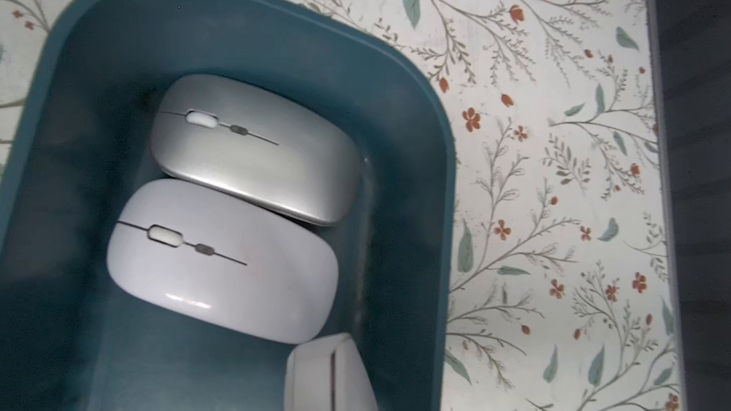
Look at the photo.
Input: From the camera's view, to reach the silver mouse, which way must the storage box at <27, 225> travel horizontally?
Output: right
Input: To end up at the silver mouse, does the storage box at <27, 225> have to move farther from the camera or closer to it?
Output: farther
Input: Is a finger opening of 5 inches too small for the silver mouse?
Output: nope
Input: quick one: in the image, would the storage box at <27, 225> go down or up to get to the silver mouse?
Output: up
